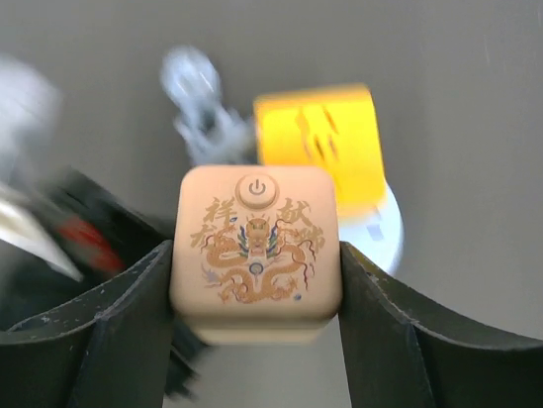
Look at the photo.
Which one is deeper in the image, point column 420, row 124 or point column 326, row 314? point column 420, row 124
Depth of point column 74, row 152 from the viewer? 28.4 cm
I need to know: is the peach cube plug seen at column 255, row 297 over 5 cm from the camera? yep
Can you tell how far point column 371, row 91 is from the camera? 27.9 cm
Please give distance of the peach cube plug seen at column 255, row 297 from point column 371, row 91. 20.8 cm
